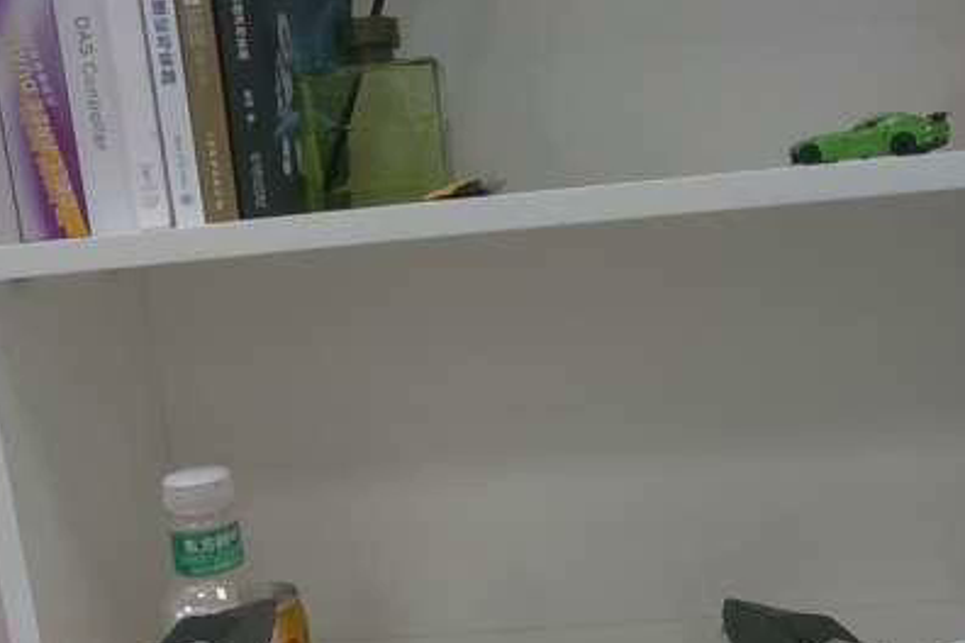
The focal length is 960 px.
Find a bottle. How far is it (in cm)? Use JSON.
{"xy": [376, 135], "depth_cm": 60.0}
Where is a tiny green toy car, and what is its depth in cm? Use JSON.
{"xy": [883, 135], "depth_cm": 51.2}
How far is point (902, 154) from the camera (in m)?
0.509
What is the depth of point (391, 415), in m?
0.762
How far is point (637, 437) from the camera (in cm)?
75.3
